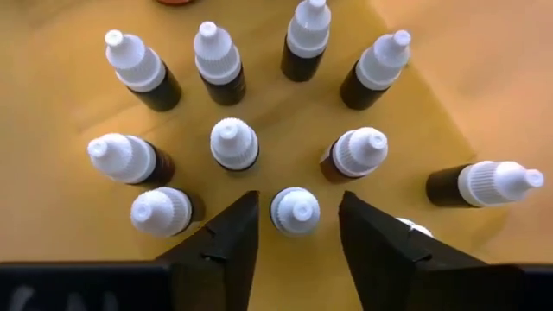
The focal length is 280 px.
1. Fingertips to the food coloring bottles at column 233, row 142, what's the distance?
~0.039 meters
